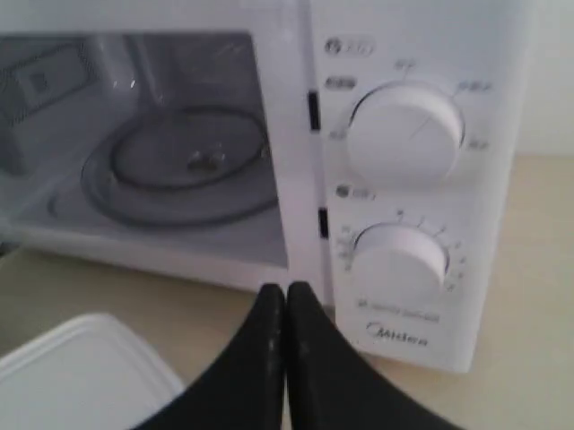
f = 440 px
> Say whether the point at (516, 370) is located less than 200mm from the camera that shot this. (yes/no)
no
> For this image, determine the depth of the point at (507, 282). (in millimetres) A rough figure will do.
372mm
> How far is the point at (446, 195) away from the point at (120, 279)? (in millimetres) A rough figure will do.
324mm
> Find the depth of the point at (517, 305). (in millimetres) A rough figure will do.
351mm
